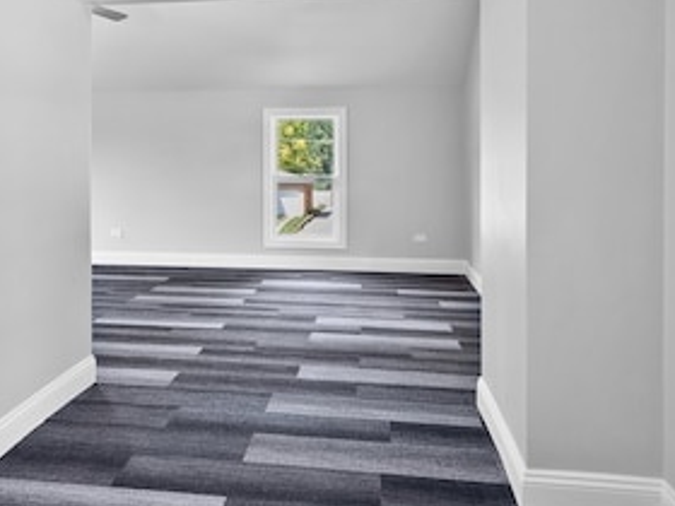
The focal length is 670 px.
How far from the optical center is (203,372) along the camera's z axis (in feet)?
12.1

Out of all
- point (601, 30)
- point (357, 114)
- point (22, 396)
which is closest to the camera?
point (601, 30)

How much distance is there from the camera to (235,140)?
730cm

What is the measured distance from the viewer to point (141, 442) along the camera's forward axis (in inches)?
108

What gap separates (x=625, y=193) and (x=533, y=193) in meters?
0.27

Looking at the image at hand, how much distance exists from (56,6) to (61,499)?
1.96 metres

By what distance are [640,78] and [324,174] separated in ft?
17.6

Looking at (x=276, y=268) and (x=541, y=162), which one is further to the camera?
(x=276, y=268)

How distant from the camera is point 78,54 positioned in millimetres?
2958

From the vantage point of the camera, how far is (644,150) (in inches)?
85.2

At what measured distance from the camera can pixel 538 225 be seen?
2242mm

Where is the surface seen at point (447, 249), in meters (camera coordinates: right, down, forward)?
(1.11, -0.08, 7.29)

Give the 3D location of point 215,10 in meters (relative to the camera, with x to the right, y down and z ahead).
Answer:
(-1.03, -2.05, 5.40)

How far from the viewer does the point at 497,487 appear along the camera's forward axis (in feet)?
8.30

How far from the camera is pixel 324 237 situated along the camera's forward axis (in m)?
7.44

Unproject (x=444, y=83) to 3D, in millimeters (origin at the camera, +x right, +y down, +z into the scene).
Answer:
(1080, -1779, 6947)

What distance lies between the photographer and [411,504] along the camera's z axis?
2380 millimetres

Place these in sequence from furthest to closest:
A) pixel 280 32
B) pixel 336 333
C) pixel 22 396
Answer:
pixel 280 32, pixel 336 333, pixel 22 396

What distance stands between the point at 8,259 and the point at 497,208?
6.36ft

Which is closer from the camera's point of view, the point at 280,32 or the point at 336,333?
the point at 336,333

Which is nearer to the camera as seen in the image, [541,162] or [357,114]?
[541,162]

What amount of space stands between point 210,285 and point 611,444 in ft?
14.8

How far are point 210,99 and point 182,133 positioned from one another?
1.66 feet
